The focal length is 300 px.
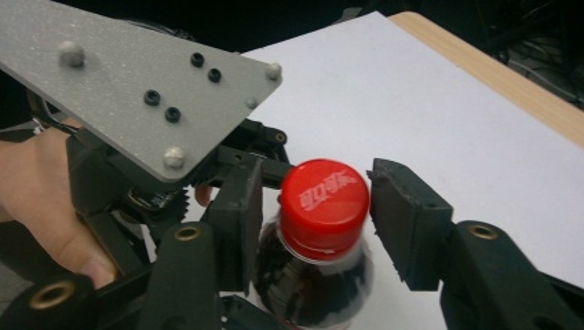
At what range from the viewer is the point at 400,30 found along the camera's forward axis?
528 mm

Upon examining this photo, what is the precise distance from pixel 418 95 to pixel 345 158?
16.3 centimetres

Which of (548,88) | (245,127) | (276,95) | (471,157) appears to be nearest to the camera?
(245,127)

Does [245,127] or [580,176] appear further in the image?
[580,176]

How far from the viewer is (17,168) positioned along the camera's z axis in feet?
0.430

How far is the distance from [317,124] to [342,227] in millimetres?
323

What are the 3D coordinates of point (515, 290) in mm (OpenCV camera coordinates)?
(48, 27, 64)

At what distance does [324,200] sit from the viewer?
0.279 feet

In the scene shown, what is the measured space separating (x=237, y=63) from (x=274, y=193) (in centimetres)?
25.1

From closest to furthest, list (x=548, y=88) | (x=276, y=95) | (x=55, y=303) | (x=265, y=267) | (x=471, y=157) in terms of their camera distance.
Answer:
(x=55, y=303) < (x=265, y=267) < (x=471, y=157) < (x=276, y=95) < (x=548, y=88)

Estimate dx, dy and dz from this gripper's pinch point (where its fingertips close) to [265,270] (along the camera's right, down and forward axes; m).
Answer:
(-0.020, 0.037, 0.012)

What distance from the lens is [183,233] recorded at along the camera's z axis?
0.272 feet

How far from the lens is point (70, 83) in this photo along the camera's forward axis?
0.064 metres

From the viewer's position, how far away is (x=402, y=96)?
424 mm

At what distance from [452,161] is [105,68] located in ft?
1.212

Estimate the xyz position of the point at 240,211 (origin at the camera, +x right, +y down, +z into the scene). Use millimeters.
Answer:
(-15, 13, 86)

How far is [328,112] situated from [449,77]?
20.1 cm

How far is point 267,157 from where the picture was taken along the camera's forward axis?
0.181m

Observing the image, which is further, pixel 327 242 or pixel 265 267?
pixel 265 267

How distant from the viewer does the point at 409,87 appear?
43.7 cm

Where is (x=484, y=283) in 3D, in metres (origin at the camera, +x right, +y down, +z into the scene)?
(0.043, 0.027, 0.067)

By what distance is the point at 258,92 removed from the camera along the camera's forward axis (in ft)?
0.290

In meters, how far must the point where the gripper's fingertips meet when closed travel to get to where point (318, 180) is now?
0.023

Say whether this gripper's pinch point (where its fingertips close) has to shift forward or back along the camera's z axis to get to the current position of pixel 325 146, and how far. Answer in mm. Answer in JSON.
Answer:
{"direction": "forward", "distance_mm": 259}

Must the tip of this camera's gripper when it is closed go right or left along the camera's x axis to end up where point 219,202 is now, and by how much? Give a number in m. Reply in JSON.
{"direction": "left", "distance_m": 0.030}

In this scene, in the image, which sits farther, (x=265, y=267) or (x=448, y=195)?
(x=448, y=195)
